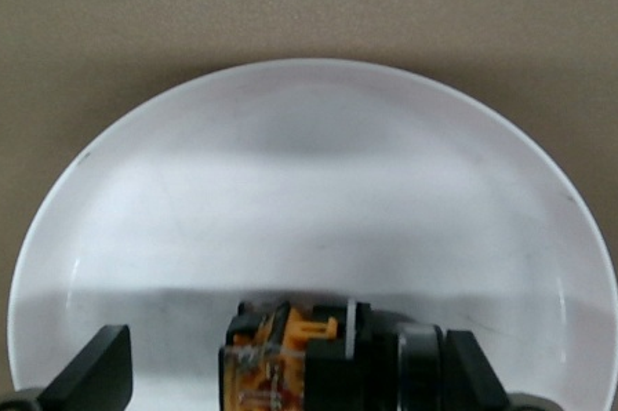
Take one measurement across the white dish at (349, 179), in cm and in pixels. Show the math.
Actual size ~ 17.1 cm
Edges: (17, 268), (611, 268)
Size in the image = 611 - 17 = 594 px
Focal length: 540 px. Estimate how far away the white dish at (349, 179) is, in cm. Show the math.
Depth = focal length * actual size / size in the image = 540 * 17.1 / 594 = 15.5 cm
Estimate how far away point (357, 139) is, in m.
0.164
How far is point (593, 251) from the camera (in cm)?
15.2
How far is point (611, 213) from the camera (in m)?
0.171
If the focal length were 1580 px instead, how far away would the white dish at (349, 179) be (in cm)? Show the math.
Depth = focal length * actual size / size in the image = 1580 * 17.1 / 594 = 45.5 cm
